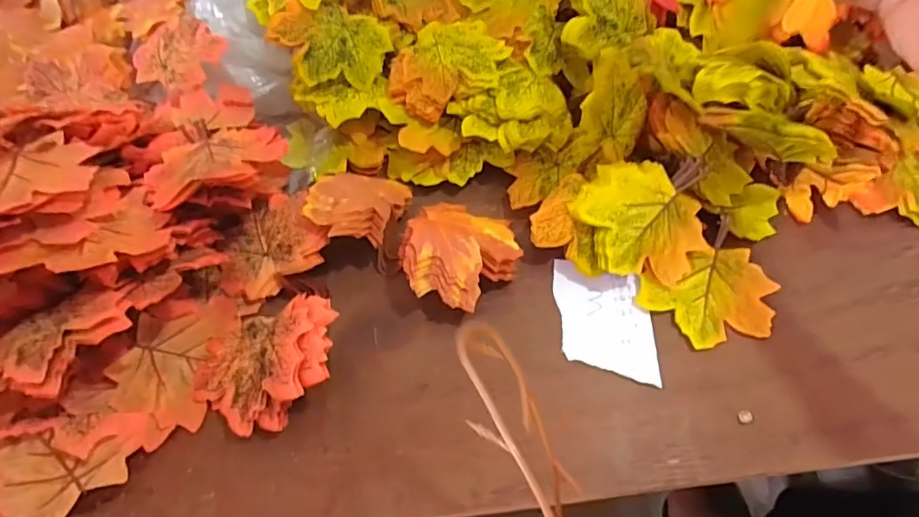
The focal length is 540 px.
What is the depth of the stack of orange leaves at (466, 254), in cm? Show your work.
Edges: (402, 236), (514, 275)
Actual size ~ 8.8 cm
Size in pixels = sqrt((514 - 402)**2 + (275 - 236)**2) = 119 px
Distance from the camera = focal length * actual size / size in pixels = 540 * 8.8 / 119 = 39.9 cm
